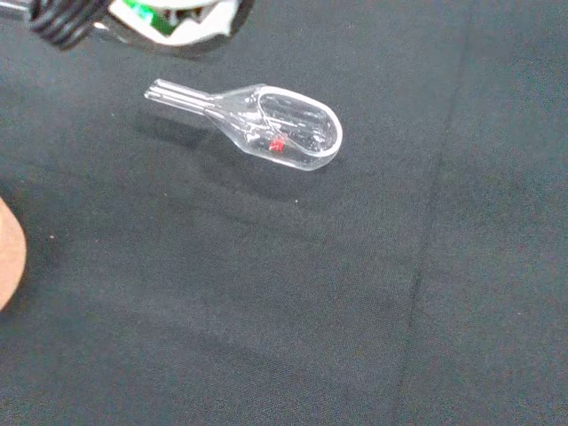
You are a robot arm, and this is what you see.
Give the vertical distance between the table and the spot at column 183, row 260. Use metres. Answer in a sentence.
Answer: Its height is 0.000 m.
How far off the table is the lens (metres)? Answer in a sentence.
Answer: It's 0.231 m up.
